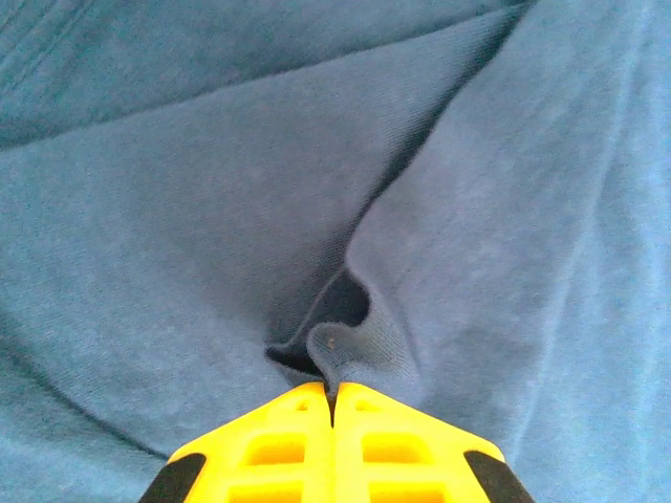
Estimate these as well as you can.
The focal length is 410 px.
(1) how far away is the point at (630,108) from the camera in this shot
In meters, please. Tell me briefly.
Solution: Looks like 0.113 m.
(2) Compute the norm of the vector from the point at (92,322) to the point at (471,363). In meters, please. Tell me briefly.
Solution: Around 0.100 m.
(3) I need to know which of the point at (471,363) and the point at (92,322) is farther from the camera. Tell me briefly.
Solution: The point at (471,363) is the more distant one.
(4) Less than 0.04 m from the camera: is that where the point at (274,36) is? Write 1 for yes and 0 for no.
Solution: 0
